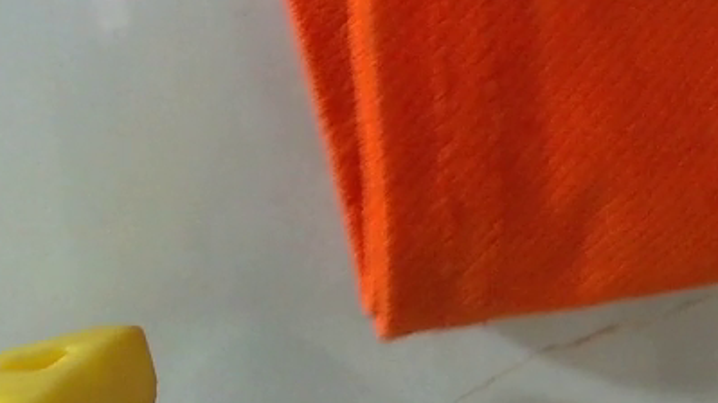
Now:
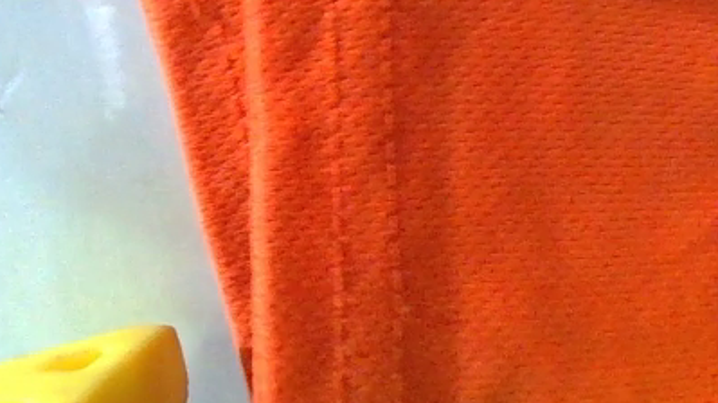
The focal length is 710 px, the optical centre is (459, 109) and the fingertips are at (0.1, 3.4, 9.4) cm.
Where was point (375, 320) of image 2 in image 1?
[472, 125]
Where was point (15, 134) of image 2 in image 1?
out of view
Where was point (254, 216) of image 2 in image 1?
[353, 36]
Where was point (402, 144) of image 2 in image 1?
out of view
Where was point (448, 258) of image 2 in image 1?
[537, 70]
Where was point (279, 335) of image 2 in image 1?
[386, 140]
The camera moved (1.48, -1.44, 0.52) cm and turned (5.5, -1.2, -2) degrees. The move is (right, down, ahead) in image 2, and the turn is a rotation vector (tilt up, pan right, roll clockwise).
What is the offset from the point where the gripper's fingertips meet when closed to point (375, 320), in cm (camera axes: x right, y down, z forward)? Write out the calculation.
Same point in image 1: (472, 125)
Lens distortion: small
Corrected for the turn = (472, 125) rotated by (-5.5, 1.2, 2) degrees = (485, 194)
Shift in y = 194 - 320 = -126 px
Pixels from centre = 194 - 109 = 85 px
Depth = (focal length * move down - pixels from centre * move ahead) / shift = (710 * (-1.44) - 85 * 0.52) / (-126) = (-1022.4 - 44.2) / (-126) = -1066.6 / (-126) = 8.5 cm
Right of the camera = (x - centre x) * depth / focal length = (375 - 459) * 8.5 / 710 = -1.0 cm
Down from the camera = (y - centre y) * depth / focal length = (320 - 109) * 8.5 / 710 = 2.5 cm
Offset = (right, down, depth) - fingertips = (-1.0, 2.5, 8.5) - (0.1, 3.4, 9.4) = (-1.1, -0.9, -0.9) cm
Between the fingers? maybe
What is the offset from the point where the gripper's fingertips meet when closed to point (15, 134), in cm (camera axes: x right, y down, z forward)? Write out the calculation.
Same point in image 1: out of view, so can't triangulate
Depth by eye ≈ 9.2 cm
Right of the camera = (x - centre x) * depth / focal length = (15 - 459) * 9.2 / 710 = -5.8 cm
Down from the camera = (y - centre y) * depth / focal length = (134 - 109) * 9.2 / 710 = 0.3 cm
Offset = (right, down, depth) - fingertips = (-5.8, 0.3, 9.2) - (0.1, 3.4, 9.4) = (-5.9, -3.1, -0.2) cm
Between the fingers? no
